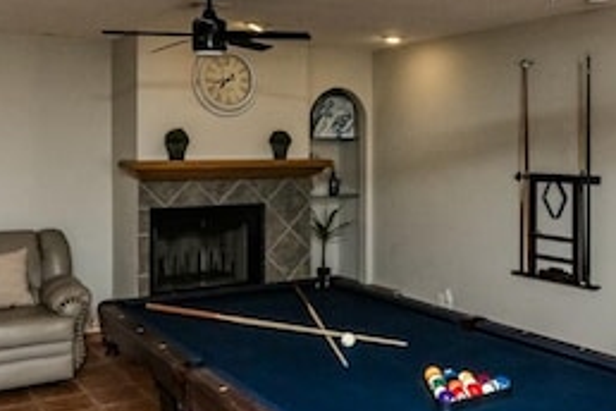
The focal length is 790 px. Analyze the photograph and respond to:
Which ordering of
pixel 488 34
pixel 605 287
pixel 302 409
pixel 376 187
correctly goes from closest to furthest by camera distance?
1. pixel 302 409
2. pixel 605 287
3. pixel 488 34
4. pixel 376 187

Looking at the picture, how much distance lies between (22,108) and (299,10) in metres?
2.48

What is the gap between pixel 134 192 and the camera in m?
6.19

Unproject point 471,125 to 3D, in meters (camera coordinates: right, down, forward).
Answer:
(1.32, -0.64, 6.29)

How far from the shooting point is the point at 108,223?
21.8ft

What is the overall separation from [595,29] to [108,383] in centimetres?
407

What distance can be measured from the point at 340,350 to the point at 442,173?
368 cm

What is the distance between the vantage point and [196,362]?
2920mm

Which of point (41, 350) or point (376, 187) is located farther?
point (376, 187)

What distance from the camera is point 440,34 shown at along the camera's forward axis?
635cm

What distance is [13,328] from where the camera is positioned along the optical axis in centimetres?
514

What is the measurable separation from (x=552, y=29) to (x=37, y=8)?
346 cm

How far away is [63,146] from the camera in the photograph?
6429 millimetres

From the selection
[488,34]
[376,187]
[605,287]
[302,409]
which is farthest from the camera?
[376,187]

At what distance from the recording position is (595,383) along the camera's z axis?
103 inches

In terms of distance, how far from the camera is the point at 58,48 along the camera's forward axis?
6371 millimetres

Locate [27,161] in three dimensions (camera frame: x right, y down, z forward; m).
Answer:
(-2.20, -0.34, 6.29)

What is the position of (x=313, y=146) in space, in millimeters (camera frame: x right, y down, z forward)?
(63, -565, 7672)

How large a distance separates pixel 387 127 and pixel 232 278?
2003mm

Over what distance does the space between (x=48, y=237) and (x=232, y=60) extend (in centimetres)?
200

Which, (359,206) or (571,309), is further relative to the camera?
(359,206)

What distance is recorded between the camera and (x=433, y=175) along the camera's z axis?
6.73 metres

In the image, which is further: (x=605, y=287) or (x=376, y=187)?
(x=376, y=187)
